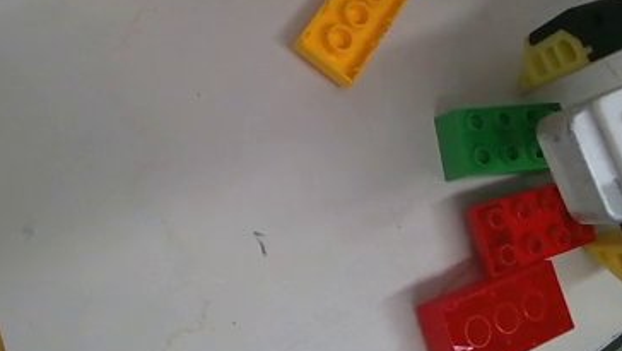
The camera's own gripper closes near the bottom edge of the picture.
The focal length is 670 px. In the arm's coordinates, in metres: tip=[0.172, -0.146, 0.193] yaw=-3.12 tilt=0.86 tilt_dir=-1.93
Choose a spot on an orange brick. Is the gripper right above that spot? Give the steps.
Orange brick: at (354, 16)
Spot straight below the gripper: (147, 329)
Gap right in the picture ≈ 0.083 m
Gap up in the picture ≈ 0.137 m
Picture right, in the arm's axes = (cos(yaw), sin(yaw)) = (cos(-3.12), sin(-3.12)) = (-1.000, -0.022)
Picture up, in the arm's axes = (-sin(yaw), cos(yaw)) = (0.022, -1.000)
Move = gap right × picture right + gap up × picture up = 0.083 × (-1.000, -0.022) + 0.137 × (0.022, -1.000) = (-0.080, -0.139) m
New position = tip + move = (0.172, -0.146) + (-0.080, -0.139) = (0.092, -0.285) m
Distance to move = √((-0.080)² + (-0.139)²) = 0.160 m
Lined up (within 0.02 m)? 0.160 ≥ 0.02, so no
